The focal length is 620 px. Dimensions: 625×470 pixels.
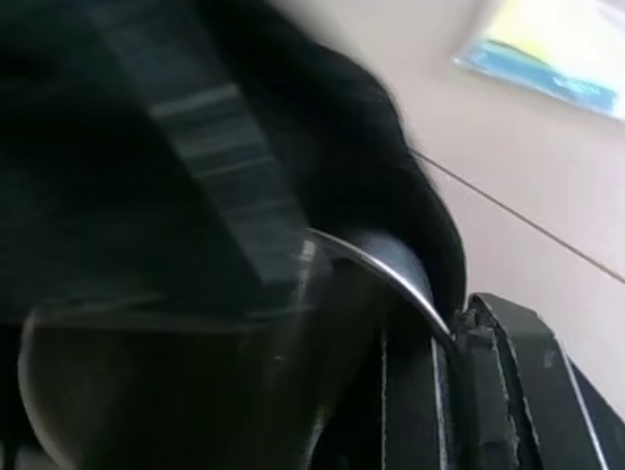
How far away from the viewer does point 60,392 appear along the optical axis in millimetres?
97

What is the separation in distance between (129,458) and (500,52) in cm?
26.9

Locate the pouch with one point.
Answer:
(71, 65)

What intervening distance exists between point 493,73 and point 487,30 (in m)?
0.047

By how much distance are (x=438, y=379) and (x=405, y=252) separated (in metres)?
0.022

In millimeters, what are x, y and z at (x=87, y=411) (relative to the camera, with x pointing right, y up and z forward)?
(-35, -27, 99)

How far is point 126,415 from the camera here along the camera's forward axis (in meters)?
0.102

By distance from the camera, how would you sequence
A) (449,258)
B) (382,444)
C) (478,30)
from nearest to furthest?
(382,444) → (449,258) → (478,30)

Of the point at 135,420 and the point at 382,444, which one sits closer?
the point at 382,444

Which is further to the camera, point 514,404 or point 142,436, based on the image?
point 142,436

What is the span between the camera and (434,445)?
0.060 m

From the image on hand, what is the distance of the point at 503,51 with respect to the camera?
305 millimetres

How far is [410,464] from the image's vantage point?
58 mm

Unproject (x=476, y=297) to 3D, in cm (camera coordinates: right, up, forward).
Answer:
(2.4, -0.9, 8.9)

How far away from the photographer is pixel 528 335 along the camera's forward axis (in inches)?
2.90

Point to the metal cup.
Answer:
[182,412]

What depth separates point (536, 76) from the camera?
285mm

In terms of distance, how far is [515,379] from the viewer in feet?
0.217
